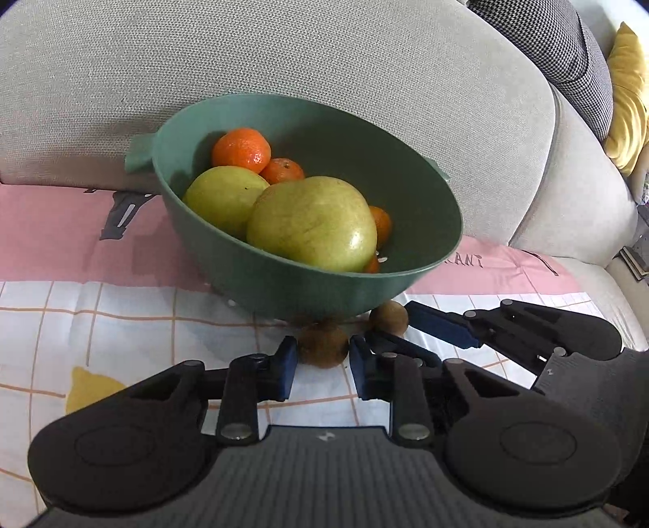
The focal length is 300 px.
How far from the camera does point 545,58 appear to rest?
0.307 m

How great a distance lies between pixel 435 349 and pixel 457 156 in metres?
0.233

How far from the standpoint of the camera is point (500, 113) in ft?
0.991

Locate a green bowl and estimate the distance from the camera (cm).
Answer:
[283,280], 11.6 cm

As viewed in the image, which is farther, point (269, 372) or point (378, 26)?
point (378, 26)

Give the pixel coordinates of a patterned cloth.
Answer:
(121, 317)

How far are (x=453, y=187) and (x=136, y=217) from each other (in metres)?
0.339

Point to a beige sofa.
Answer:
(283,61)

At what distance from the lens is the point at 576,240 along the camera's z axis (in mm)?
532

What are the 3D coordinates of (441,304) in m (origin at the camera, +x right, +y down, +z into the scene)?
(0.094, 0.029, 0.238)

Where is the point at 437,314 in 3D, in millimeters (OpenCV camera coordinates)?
(68, 28, 178)

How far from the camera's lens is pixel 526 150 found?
349 mm

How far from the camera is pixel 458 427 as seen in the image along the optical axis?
0.058 metres

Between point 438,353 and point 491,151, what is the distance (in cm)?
27.9

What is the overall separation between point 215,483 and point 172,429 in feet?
0.063

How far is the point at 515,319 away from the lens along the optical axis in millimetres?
154

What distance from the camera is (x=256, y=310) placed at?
15.0 cm

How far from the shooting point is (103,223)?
0.177 m

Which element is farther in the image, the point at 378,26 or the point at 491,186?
the point at 491,186

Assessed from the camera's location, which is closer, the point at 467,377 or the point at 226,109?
the point at 467,377
